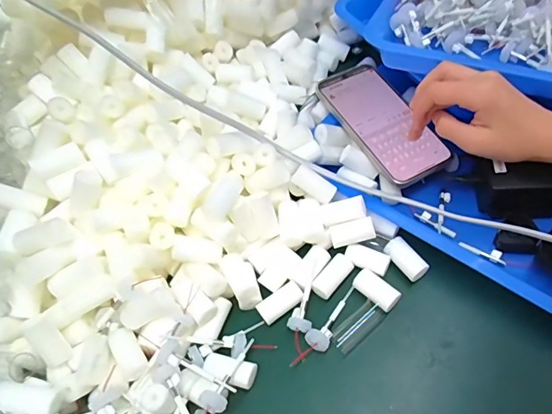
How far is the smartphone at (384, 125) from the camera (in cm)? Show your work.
Edge pixels: (335, 74), (429, 175)
Actual size parallel to the image plane: about 14.3 cm
Apparent size = sqrt((429 - 335)^2 + (175 - 74)^2) = 138 px
Focal length: about 430 px
Distance = focal length * actual size / apparent size = 430 * 14.3 / 138 = 44.6 cm
